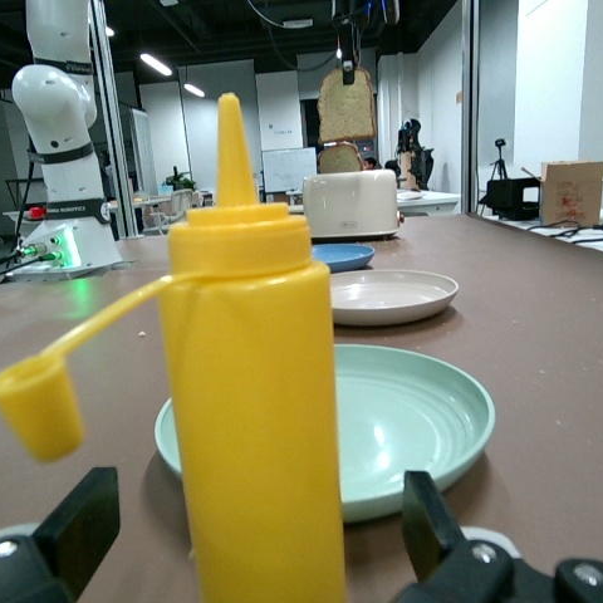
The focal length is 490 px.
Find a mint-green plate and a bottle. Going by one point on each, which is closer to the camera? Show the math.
Mint-green plate: at (415, 413), depth ≈ 31.3 cm
Bottle: at (248, 320), depth ≈ 11.6 cm
Comparison: 11.6 < 31.3
Closer: bottle
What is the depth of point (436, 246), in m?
1.031
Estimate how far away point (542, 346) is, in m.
0.431
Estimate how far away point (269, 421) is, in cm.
12.2
